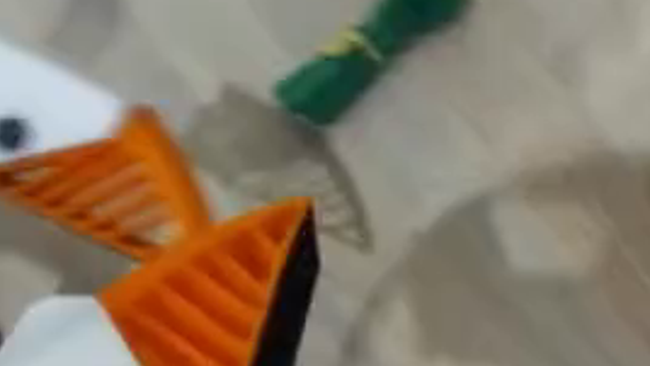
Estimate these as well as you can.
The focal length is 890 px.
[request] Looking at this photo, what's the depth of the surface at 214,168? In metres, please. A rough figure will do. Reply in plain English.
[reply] Looking through the camera, the surface at 214,168 is about 0.45 metres away.
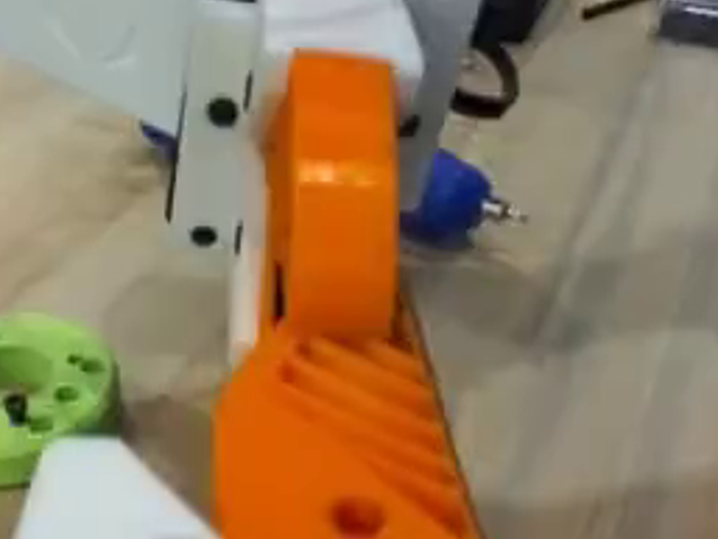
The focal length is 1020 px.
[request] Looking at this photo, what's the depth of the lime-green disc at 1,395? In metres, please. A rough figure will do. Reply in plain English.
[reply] Looking through the camera, the lime-green disc at 1,395 is about 0.41 metres away.
